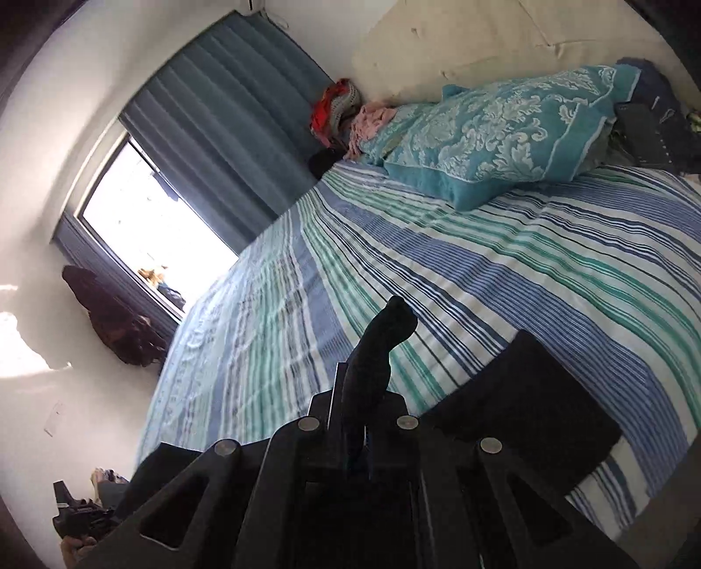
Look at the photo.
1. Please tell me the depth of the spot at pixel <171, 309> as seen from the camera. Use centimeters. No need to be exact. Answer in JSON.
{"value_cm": 261}
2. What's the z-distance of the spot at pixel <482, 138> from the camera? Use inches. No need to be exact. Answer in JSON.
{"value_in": 13}
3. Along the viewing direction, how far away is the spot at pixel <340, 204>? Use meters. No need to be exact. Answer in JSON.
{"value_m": 0.93}
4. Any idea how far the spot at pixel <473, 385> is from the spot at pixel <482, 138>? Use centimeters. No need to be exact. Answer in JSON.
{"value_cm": 37}
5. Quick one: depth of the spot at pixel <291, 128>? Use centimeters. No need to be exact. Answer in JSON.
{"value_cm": 200}
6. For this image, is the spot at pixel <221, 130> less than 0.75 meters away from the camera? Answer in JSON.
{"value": false}
